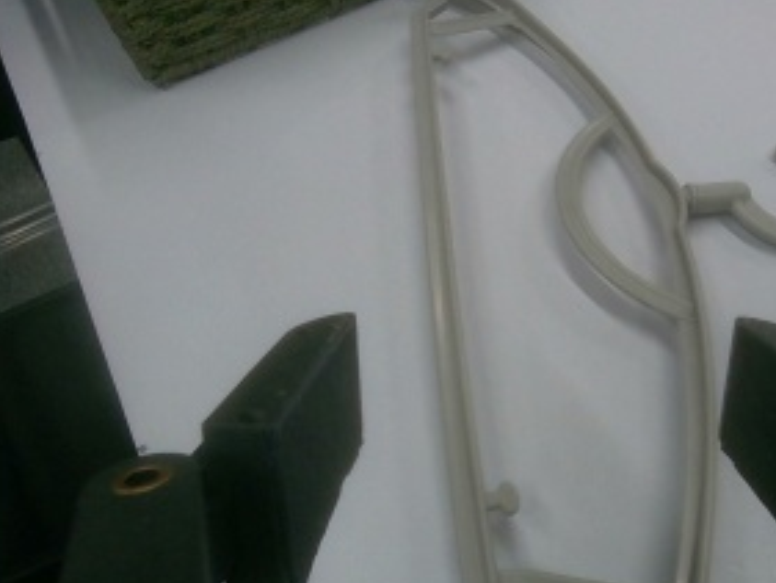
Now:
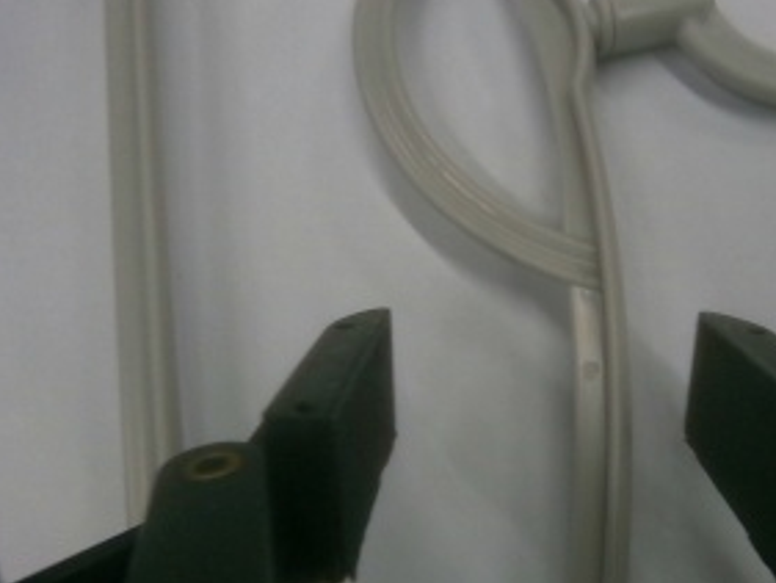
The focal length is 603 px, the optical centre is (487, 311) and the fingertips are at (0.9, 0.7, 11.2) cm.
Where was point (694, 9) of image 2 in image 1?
[739, 196]
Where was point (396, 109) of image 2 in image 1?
[577, 218]
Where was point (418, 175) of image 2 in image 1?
[590, 253]
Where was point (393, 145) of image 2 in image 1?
[575, 235]
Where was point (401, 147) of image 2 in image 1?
[580, 237]
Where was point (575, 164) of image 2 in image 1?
[679, 264]
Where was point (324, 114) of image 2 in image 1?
[530, 228]
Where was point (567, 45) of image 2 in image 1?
[673, 207]
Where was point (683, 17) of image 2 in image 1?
[734, 200]
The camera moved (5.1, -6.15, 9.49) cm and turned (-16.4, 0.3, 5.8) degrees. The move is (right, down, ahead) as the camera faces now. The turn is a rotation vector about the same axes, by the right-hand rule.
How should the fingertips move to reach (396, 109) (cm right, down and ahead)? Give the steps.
In image 1: (577, 218)
Lens distortion: small
With the camera's turn undone = (577, 218) rotated by (16.4, -0.3, -5.8) degrees = (562, 18)
Disparity in x = 562 - 396 = 166 px
Pixels from centre = 562 - 487 = 75 px
Depth = (focal length · move right - pixels from centre · move ahead) / disparity = (603 · 5.1 - 75 · 9.49) / 166 = (3075.3 - 711.75) / 166 = 2363.55 / 166 = 14.2 cm
Right of the camera = (x - centre x) · depth / focal length = (396 - 487) · 14.2 / 603 = -2.1 cm
Down from the camera = (y - centre y) · depth / focal length = (109 - 311) · 14.2 / 603 = -4.8 cm
From the fingertips = (right, down, depth) - fingertips = (-2.1, -4.8, 14.2) - (0.9, 0.7, 11.2) = (-3.0, -5.5, 3.0) cm
Would closing now pinch that exact spot? no
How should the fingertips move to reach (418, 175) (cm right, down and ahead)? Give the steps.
In image 1: (590, 253)
Lens distortion: small
With the camera's turn undone = (590, 253) rotated by (16.4, -0.3, -5.8) degrees = (578, 58)
Disparity in x = 578 - 418 = 160 px
Pixels from centre = 578 - 487 = 91 px
Depth = (focal length · move right - pixels from centre · move ahead) / disparity = (603 · 5.1 - 91 · 9.49) / 160 = (3075.3 - 863.59) / 160 = 2211.71 / 160 = 13.8 cm
Right of the camera = (x - centre x) · depth / focal length = (418 - 487) · 13.8 / 603 = -1.6 cm
Down from the camera = (y - centre y) · depth / focal length = (175 - 311) · 13.8 / 603 = -3.1 cm
From the fingertips = (right, down, depth) - fingertips = (-1.6, -3.1, 13.8) - (0.9, 0.7, 11.2) = (-2.5, -3.8, 2.6) cm
Would closing now pinch that exact spot? no
